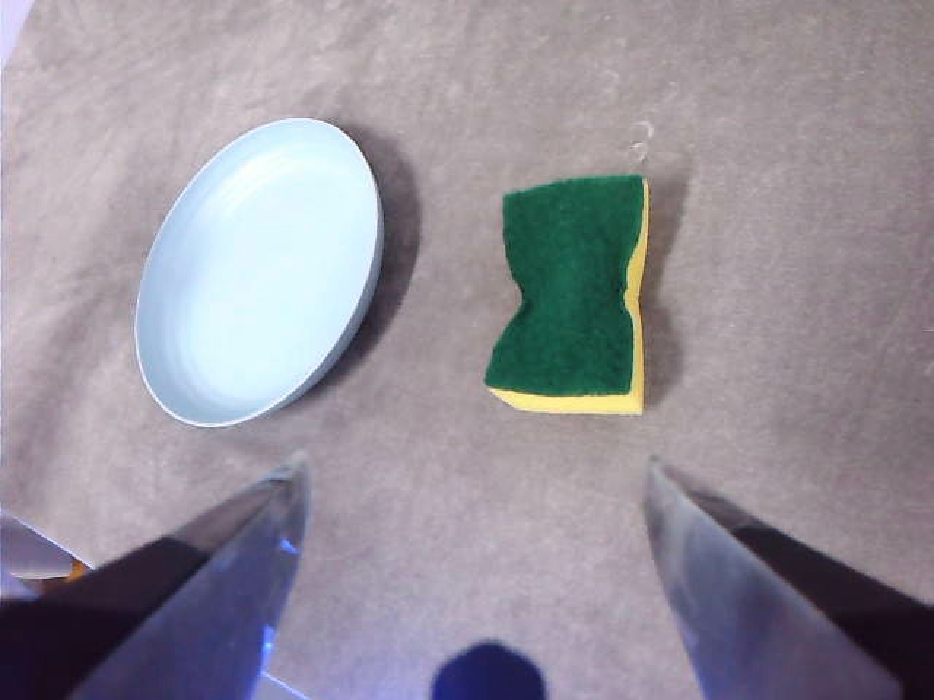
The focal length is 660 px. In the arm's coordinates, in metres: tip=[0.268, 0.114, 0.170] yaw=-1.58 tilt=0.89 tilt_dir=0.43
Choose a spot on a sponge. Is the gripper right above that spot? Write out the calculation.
Sponge: at (569, 350)
Going straight down, the gripper lands at: (657, 555)
Offset right in the image ~ -0.021 m
Offset up in the image ~ 0.079 m
Image right, in the arm's axes = (cos(yaw), sin(yaw)) = (cos(-1.58), sin(-1.58)) = (-0.009, -1.000)
Image up, in the arm's axes = (-sin(yaw), cos(yaw)) = (1.000, -0.009)
Move = offset right * image right + offset up * image up = -0.021 * (-0.009, -1.000) + 0.079 * (1.000, -0.009) = (0.079, 0.020) m
Goal = tip + move = (0.268, 0.114) + (0.079, 0.020) = (0.347, 0.134) m
Distance to move = sqrt(0.079**2 + 0.020**2) = 0.081 m
Lined up (within 0.02 m)? 0.081 >= 0.02, so no
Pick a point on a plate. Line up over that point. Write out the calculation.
Plate: at (260, 273)
Going straight down, the gripper lands at: (657, 555)
Offset right in the image ~ -0.233 m
Offset up in the image ~ 0.180 m
Image right, in the arm's axes = (cos(yaw), sin(yaw)) = (cos(-1.58), sin(-1.58)) = (-0.009, -1.000)
Image up, in the arm's axes = (-sin(yaw), cos(yaw)) = (1.000, -0.009)
Move = offset right * image right + offset up * image up = -0.233 * (-0.009, -1.000) + 0.180 * (1.000, -0.009) = (0.182, 0.231) m
Goal = tip + move = (0.268, 0.114) + (0.182, 0.231) = (0.450, 0.345) m
Distance to move = sqrt(0.182**2 + 0.231**2) = 0.294 m
Lined up to begin with (within 0.02 m)? 0.294 >= 0.02, so no
